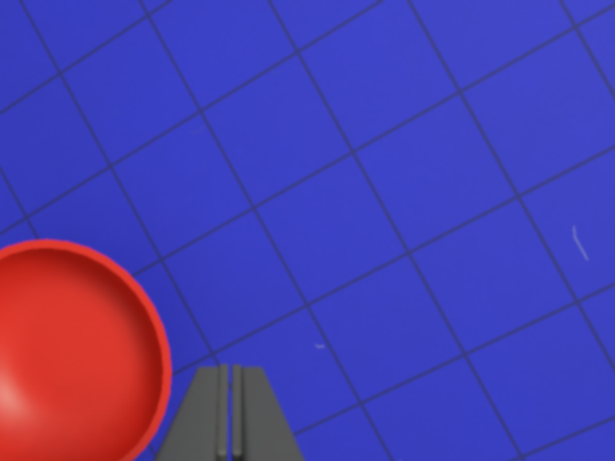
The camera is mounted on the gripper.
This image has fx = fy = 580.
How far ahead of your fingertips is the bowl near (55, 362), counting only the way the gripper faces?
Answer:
roughly 0.088m
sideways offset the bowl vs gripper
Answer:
left by 0.073m
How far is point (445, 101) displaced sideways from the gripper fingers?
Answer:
right by 0.076m
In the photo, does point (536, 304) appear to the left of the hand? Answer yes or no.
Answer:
no
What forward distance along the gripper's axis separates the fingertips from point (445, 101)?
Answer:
roughly 0.119m
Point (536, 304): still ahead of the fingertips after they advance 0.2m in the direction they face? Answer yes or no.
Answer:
no
